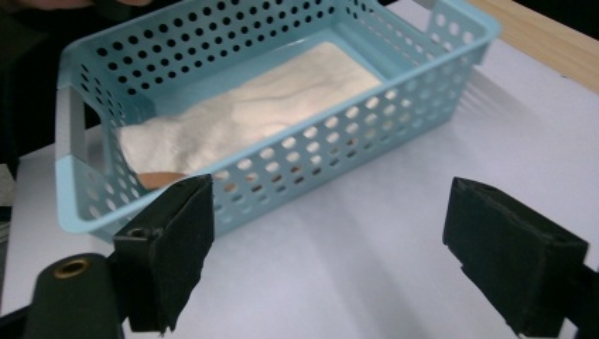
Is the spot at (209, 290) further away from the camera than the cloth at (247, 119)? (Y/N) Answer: N
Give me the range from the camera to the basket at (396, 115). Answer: 8.7 in
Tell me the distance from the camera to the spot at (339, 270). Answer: 8.3 in
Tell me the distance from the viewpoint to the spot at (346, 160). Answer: 9.4 in
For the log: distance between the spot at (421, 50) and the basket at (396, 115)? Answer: 3.4 in
